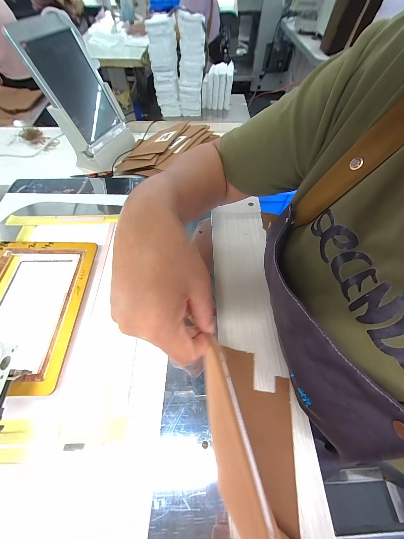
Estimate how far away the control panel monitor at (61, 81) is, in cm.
46.4
